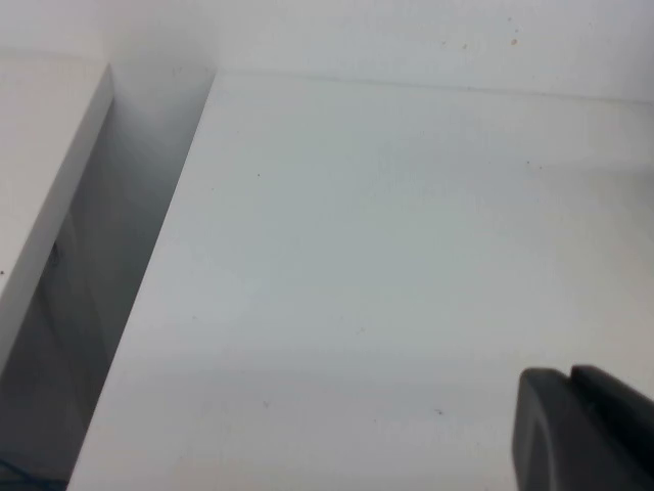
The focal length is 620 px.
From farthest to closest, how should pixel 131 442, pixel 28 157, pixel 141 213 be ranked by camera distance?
pixel 141 213 > pixel 28 157 > pixel 131 442

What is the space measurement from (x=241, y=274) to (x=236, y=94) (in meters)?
0.24

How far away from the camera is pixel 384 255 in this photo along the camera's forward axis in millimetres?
401

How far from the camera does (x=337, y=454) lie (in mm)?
287

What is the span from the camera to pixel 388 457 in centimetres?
28.8

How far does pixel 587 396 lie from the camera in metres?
0.10

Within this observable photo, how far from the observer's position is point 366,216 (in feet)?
1.42

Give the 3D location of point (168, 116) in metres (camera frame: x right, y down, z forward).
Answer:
(-0.151, -0.135, 0.605)

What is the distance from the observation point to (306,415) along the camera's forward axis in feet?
0.99

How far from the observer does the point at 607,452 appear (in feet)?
0.26

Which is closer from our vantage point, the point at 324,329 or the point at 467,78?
the point at 324,329

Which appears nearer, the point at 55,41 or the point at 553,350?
the point at 553,350

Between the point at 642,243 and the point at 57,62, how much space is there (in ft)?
1.70

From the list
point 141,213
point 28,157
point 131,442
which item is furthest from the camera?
point 141,213

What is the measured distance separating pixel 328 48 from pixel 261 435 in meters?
0.38

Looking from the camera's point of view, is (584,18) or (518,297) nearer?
(518,297)

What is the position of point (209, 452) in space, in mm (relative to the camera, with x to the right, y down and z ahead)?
(-52, 91, 283)

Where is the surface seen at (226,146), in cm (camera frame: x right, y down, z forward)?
(-7.7, -8.5, 49.2)

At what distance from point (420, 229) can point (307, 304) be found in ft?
0.36

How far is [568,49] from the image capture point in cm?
56.4

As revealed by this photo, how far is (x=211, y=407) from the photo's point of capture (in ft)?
0.99

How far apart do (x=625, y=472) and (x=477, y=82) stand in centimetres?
55.3

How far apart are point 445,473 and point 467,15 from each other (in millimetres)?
408
